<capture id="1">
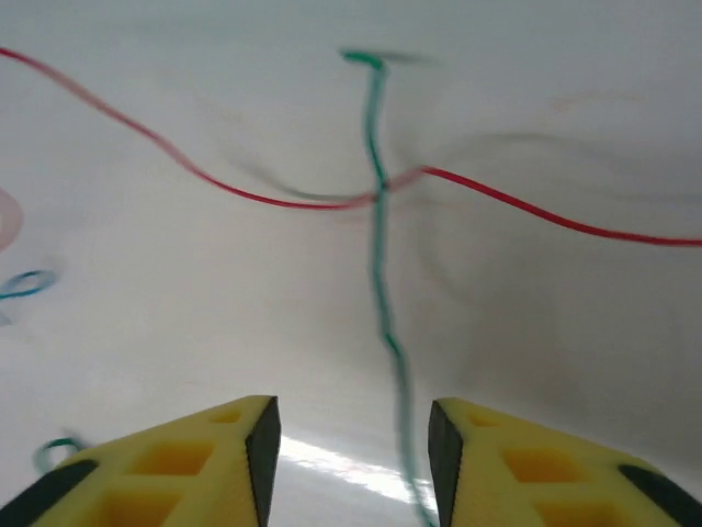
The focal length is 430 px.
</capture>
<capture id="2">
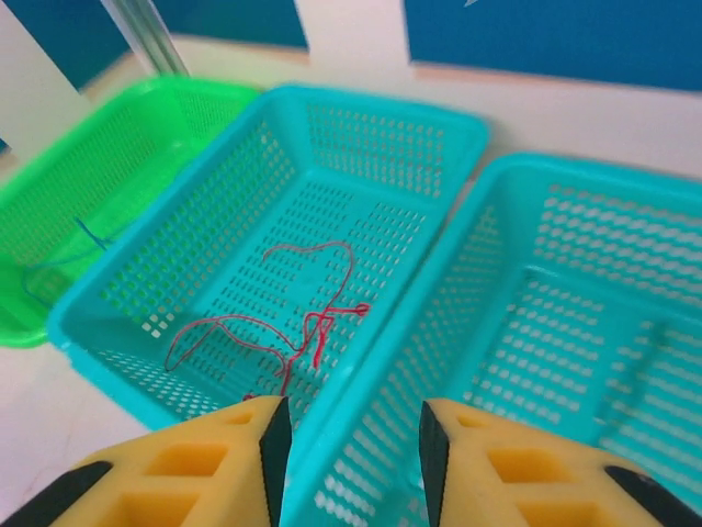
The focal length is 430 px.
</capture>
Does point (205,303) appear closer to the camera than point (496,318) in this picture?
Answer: No
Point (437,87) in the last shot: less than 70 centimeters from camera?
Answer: Yes
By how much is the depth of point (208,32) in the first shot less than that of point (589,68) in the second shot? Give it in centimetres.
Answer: 15.5
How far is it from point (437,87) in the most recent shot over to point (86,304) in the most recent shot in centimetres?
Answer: 38.2
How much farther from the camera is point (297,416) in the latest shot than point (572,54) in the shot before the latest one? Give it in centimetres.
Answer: 23.6
